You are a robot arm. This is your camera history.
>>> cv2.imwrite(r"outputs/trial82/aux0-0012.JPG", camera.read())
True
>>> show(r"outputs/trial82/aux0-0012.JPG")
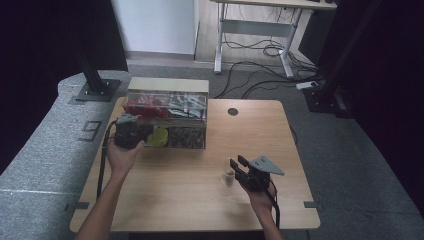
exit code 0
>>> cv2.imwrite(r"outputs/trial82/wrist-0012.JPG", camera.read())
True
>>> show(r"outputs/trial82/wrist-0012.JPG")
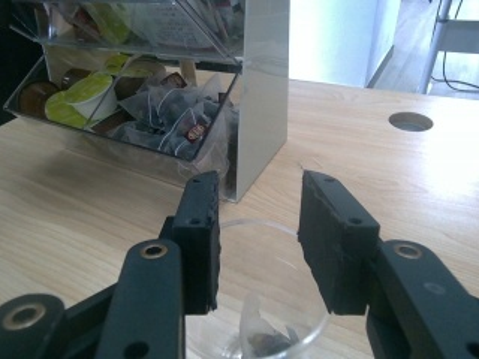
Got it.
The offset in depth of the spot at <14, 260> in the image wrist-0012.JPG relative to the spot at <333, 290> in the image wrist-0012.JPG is 19.4 cm.
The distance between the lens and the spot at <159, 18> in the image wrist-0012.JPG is 24.7 cm.
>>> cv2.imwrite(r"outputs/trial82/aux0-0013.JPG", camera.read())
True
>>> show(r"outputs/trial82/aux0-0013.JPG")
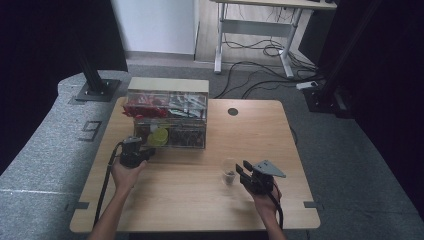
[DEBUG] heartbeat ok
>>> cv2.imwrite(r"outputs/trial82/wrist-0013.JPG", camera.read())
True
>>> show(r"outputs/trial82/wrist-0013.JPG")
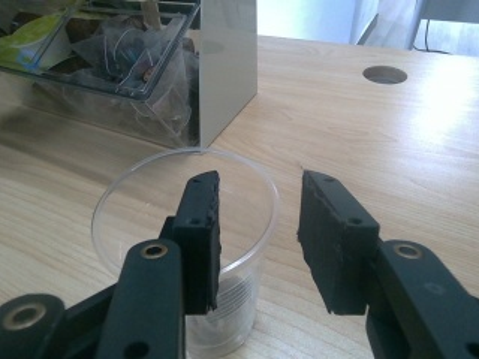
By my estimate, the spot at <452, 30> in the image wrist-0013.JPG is 208.3 cm from the camera.
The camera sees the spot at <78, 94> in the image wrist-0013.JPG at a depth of 27.6 cm.
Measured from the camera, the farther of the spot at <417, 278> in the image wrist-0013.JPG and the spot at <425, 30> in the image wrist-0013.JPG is the spot at <425, 30> in the image wrist-0013.JPG.
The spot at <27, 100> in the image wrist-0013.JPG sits 36.5 cm from the camera.
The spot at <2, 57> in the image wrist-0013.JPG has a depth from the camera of 29.7 cm.
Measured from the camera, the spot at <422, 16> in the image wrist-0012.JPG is 293.6 cm away.
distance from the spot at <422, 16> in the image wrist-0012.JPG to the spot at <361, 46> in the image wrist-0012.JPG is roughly 177.7 cm
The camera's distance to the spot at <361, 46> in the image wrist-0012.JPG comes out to 169.8 cm.
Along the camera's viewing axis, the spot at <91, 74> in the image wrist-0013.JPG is 29.3 cm out.
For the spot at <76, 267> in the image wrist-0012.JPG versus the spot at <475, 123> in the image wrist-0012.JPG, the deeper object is the spot at <475, 123> in the image wrist-0012.JPG.
